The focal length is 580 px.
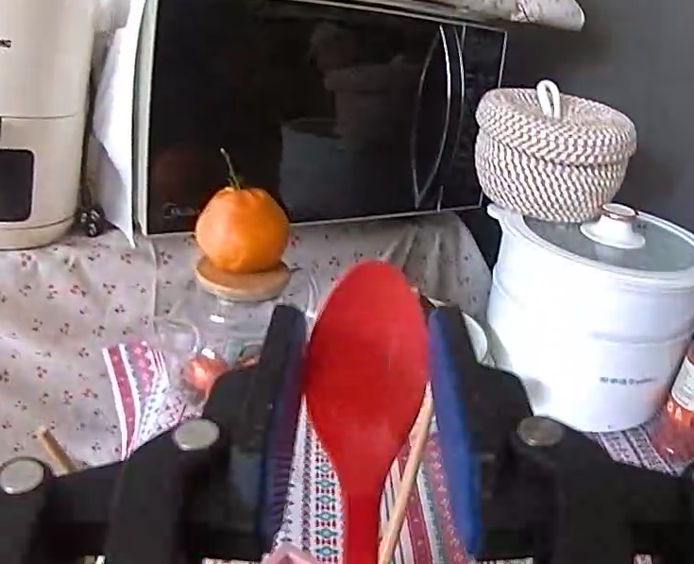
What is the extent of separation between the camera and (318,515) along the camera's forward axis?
16.20 inches

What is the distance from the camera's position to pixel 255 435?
0.085 metres

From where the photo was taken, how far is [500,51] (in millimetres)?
670

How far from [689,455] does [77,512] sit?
0.559m

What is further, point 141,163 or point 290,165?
point 290,165

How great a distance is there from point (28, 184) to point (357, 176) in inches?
14.22

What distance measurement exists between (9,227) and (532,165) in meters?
0.514

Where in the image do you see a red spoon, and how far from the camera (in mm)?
(367, 435), 120 mm

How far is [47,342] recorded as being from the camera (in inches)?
22.06

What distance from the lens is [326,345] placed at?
0.129 metres

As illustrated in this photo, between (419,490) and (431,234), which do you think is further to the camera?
(431,234)

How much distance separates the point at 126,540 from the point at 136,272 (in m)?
0.567

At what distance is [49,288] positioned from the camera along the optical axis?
55.1 centimetres

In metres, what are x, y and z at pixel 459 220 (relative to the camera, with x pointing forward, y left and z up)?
(0.808, -0.159, 0.085)

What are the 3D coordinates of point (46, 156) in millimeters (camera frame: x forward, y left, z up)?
(516, 302, 114)

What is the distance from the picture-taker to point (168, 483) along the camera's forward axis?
0.073 meters

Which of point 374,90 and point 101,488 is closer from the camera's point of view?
point 101,488

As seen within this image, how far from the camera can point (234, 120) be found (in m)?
0.539
